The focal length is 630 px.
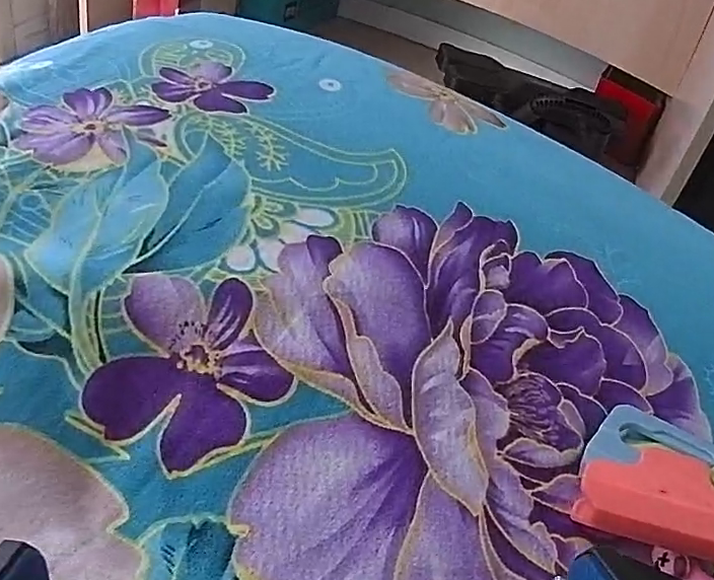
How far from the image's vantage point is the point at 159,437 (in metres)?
0.179

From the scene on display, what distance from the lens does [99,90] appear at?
1.008 ft

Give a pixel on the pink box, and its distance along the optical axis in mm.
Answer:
(677,497), 168 mm

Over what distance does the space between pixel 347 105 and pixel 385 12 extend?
1372 mm

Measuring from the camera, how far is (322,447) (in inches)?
7.42

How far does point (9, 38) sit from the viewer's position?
1.181m

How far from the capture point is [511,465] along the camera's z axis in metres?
0.198

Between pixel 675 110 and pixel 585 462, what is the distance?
3.696 feet

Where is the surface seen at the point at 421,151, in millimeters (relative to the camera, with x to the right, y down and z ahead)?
(35, -73, 324)

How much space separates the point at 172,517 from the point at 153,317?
0.225 feet

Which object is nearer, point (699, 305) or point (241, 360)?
point (241, 360)

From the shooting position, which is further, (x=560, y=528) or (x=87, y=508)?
(x=560, y=528)

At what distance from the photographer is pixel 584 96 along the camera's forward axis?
3.974ft

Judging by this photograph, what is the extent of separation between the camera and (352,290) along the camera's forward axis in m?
0.236

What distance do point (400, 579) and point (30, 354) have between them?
0.135m

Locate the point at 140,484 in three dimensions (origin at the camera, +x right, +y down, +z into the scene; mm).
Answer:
(-63, 56, 168)

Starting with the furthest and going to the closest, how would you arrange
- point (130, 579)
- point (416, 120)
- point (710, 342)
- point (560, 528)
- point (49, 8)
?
point (49, 8) → point (416, 120) → point (710, 342) → point (560, 528) → point (130, 579)

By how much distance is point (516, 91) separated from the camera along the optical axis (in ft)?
3.666
